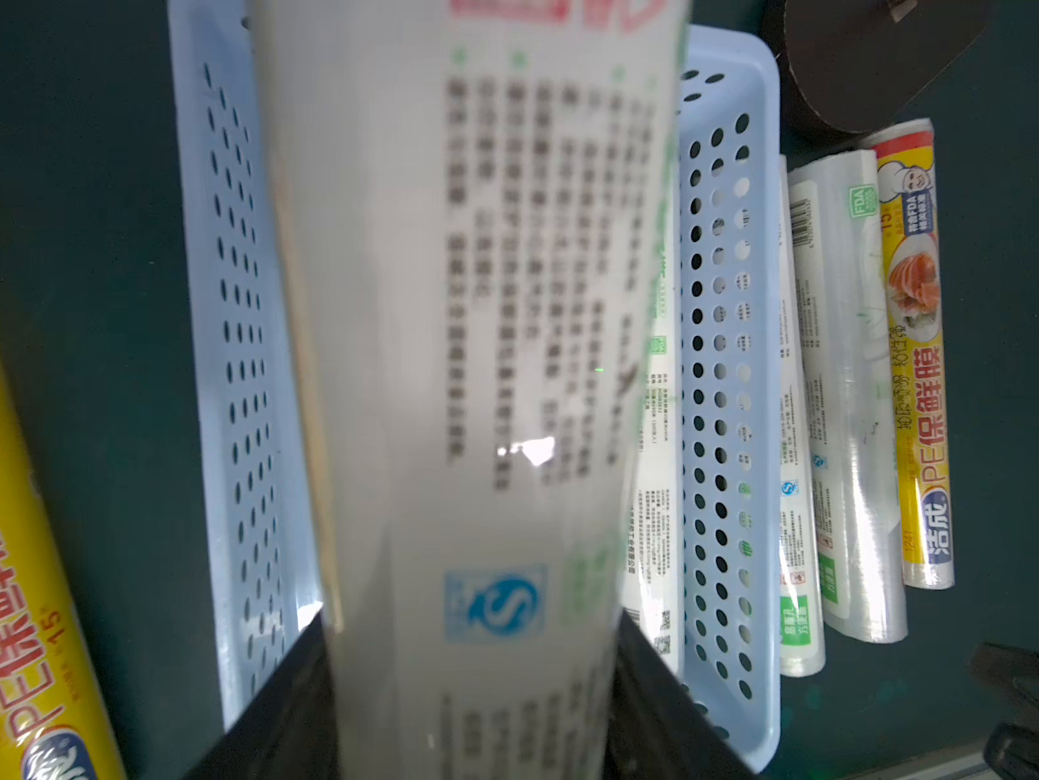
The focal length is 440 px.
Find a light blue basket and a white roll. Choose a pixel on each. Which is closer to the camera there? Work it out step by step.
Light blue basket: at (730, 82), depth ≈ 21.2 cm
White roll: at (834, 204), depth ≈ 26.7 cm
Comparison: 21.2 < 26.7
Closer: light blue basket
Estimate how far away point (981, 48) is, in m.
0.330
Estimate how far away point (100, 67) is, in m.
0.205
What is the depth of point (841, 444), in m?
0.279
